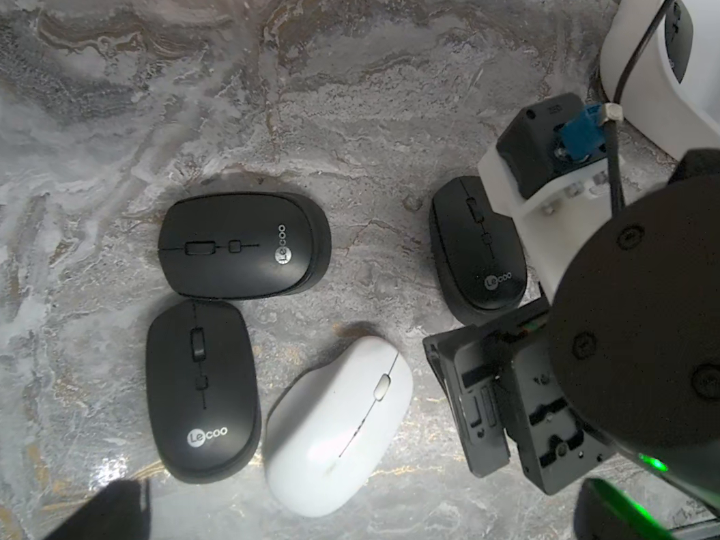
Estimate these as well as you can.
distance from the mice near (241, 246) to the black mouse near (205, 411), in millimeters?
around 86 millimeters
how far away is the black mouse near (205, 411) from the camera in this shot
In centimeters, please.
around 24.7 centimeters
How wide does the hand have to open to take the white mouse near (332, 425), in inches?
around 2.7 inches
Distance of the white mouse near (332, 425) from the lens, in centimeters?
around 26.6 centimeters
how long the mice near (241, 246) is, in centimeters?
around 9.6 centimeters
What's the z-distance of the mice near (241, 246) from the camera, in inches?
around 10.0 inches
